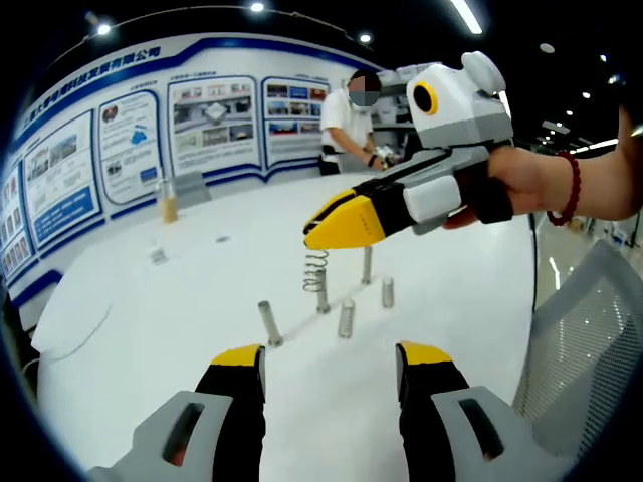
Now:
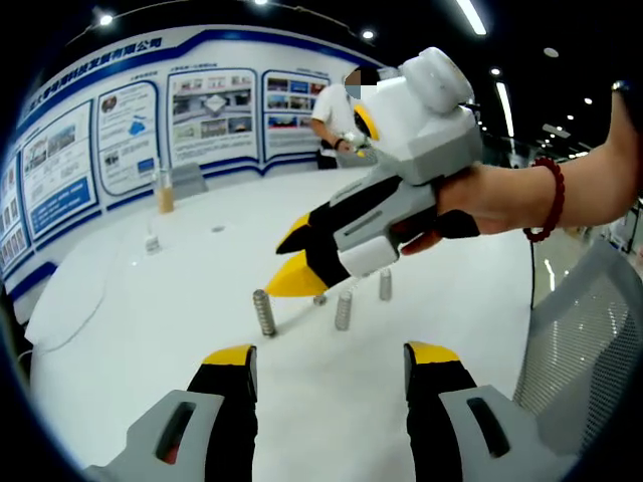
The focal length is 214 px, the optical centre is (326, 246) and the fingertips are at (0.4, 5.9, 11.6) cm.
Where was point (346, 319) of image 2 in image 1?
[349, 327]
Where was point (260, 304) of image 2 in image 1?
[265, 315]
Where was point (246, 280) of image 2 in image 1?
[252, 289]
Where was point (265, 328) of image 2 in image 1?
[271, 337]
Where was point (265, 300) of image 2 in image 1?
[270, 311]
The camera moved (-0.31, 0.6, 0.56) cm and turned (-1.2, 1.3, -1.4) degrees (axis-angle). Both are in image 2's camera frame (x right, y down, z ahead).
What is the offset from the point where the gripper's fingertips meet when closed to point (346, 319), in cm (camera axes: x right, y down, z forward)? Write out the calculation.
Match in image 1: (349, 327)
Lens distortion: small
Corrected for the turn = (349, 327) rotated by (1.2, -1.3, 1.4) degrees = (342, 322)
Parallax in x = 342 − 346 = -4 px, too small to triangulate
Estimated depth ≈ 22.3 cm
Right of the camera ≈ 2.2 cm
Down from the camera ≈ 8.0 cm
From the fingertips = (right, down, depth) − fingertips = (2.2, 8.0, 22.3) − (0.4, 5.9, 11.6) = (1.8, 2.1, 10.7) cm
Is that point where the fingertips would close? no
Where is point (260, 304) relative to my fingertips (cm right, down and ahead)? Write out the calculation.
Match in image 1: (265, 315)
Lens distortion: small
Corrected for the turn = (265, 315) rotated by (1.2, -1.3, 1.4) degrees = (259, 309)
Parallax in y = 309 − 304 = 5 px, too small to triangulate
Estimated depth ≈ 18.4 cm
Right of the camera ≈ -6.0 cm
Down from the camera ≈ 5.3 cm
From the fingertips = (right, down, depth) − fingertips = (-6.0, 5.3, 18.4) − (0.4, 5.9, 11.6) = (-6.4, -0.6, 6.8) cm
Is that point where the fingertips would close? no
